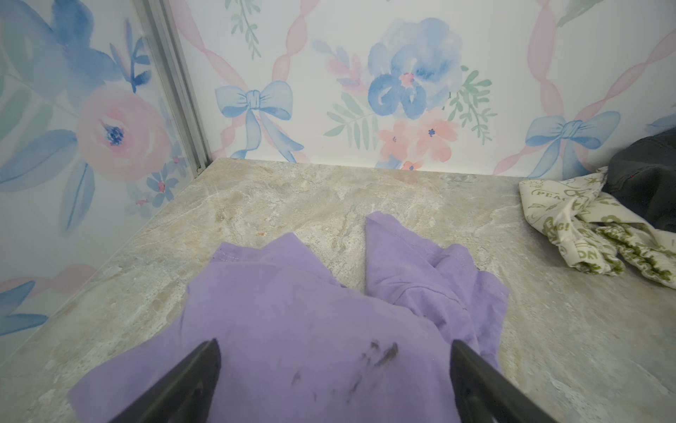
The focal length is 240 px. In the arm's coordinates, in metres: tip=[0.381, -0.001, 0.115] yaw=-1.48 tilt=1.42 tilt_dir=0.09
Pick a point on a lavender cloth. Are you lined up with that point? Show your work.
Lavender cloth: at (329, 354)
Going straight down, the gripper lands at: (330, 377)
Offset right in the image ≈ 0.000 m
Offset up in the image ≈ 0.010 m
Image right, in the arm's axes = (cos(yaw), sin(yaw)) = (cos(-1.48), sin(-1.48)) = (0.091, -0.996)
Image up, in the arm's axes = (-sin(yaw), cos(yaw)) = (0.996, 0.091)
Move = offset right × image right + offset up × image up = 0.000 × (0.091, -0.996) + 0.010 × (0.996, 0.091) = (0.010, 0.001) m
New position = tip + move = (0.381, -0.001) + (0.010, 0.001) = (0.391, 0.000) m
Distance to move = √(0.010² + 0.001²) = 0.010 m
Lined up (within 0.02 m)? 0.010 < 0.02, so yes
